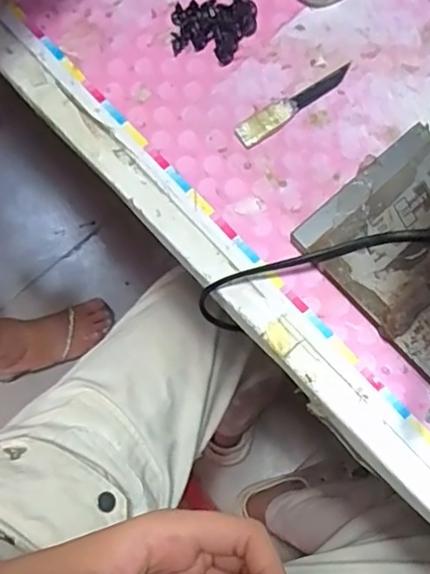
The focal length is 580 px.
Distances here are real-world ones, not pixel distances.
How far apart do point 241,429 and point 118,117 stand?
613 millimetres

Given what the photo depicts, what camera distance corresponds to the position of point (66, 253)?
1.206 meters

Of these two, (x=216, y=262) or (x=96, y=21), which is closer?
(x=216, y=262)

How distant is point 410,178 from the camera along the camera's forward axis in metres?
0.324

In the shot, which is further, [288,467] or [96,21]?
[288,467]

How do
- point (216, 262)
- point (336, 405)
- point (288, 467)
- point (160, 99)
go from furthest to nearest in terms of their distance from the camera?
point (288, 467) > point (160, 99) > point (216, 262) > point (336, 405)

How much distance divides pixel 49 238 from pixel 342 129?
0.954 metres

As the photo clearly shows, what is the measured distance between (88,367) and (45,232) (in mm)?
735

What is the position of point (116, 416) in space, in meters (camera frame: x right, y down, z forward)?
(-0.086, 0.119, 0.533)

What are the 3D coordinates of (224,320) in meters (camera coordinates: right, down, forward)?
(0.007, 0.022, 0.347)

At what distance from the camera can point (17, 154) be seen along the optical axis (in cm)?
129.5

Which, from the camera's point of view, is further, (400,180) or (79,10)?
(79,10)

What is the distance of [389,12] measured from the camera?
0.377 m

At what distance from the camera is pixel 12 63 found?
406 millimetres

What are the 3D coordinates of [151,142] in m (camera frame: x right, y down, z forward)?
(-0.034, -0.083, 0.372)

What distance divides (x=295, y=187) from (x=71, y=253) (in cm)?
91.6

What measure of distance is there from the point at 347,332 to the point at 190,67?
19.1cm

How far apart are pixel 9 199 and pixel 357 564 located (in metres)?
1.008

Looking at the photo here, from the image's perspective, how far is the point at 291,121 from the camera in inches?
14.08

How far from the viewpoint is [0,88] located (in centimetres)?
125.0

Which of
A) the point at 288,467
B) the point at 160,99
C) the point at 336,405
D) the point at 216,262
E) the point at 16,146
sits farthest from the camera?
the point at 16,146

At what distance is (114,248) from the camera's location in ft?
3.966

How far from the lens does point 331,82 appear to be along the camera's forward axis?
36.4 cm
